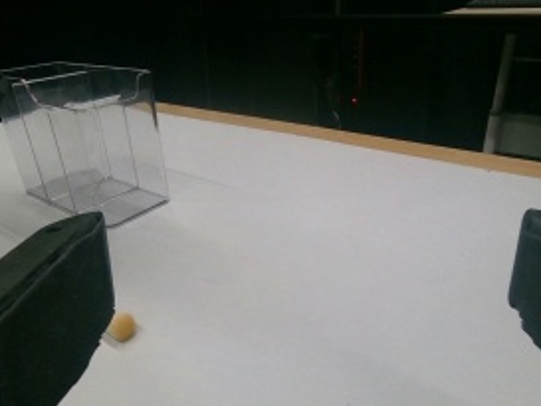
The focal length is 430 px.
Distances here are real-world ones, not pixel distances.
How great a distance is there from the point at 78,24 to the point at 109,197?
1.129 metres

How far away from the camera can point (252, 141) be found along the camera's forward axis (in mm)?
476

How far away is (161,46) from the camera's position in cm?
145.5

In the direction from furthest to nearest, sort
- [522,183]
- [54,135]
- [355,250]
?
[522,183]
[54,135]
[355,250]

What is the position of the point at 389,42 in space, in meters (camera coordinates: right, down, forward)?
(0.520, -0.702, 1.869)

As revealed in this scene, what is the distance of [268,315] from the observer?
0.217 metres

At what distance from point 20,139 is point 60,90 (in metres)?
0.049

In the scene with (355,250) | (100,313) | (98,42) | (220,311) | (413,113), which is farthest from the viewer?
(413,113)

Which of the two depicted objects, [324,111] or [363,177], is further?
[324,111]

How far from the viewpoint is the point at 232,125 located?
21.27 inches

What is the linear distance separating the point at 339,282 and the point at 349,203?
10.1 centimetres

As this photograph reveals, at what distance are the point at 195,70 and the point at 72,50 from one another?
1.501 ft

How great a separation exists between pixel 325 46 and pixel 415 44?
0.397m

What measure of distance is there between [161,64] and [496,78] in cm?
117.3

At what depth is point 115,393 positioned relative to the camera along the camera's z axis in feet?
0.583

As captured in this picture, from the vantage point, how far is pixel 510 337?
7.69 inches

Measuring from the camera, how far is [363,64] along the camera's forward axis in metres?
2.002

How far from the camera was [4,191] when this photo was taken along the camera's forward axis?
37.7 centimetres

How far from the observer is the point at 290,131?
1.853 feet

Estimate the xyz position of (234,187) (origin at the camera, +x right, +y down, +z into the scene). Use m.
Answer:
(-0.030, -0.013, 0.366)

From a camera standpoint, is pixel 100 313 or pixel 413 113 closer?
pixel 100 313

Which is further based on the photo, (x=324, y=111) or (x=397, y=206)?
(x=324, y=111)

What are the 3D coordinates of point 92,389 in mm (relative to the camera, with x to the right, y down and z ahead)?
(-75, 78, 180)
